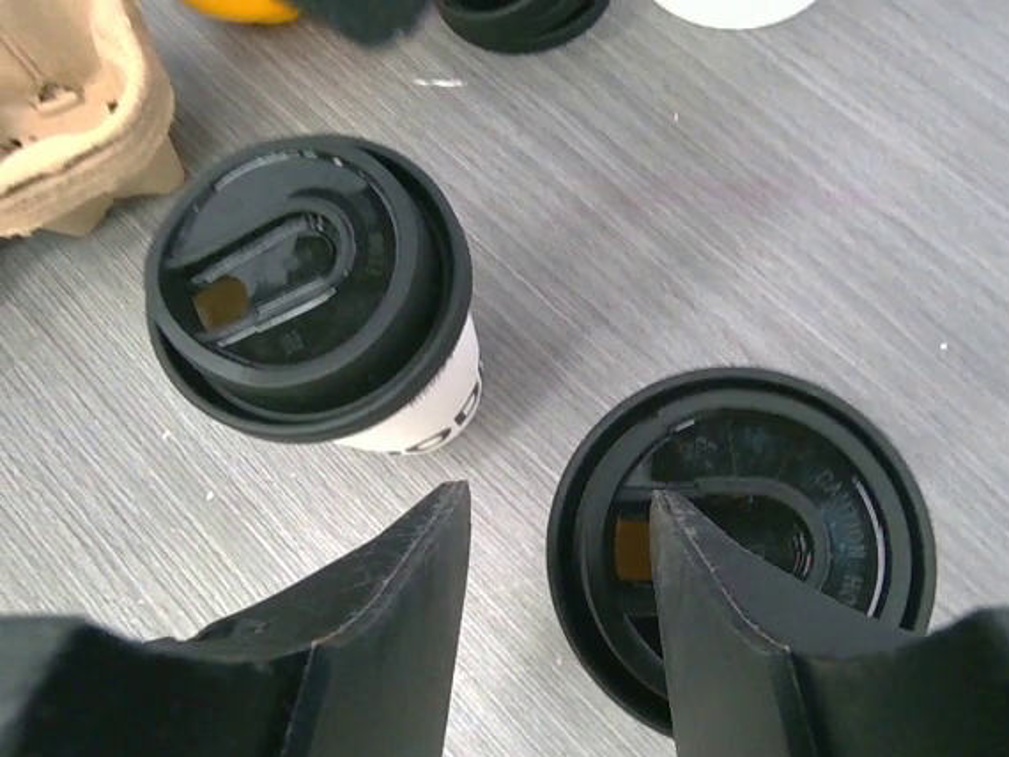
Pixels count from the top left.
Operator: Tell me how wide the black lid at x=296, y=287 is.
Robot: 68 mm
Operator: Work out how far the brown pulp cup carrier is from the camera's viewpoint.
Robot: 310 mm
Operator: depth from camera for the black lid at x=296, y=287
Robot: 176 mm
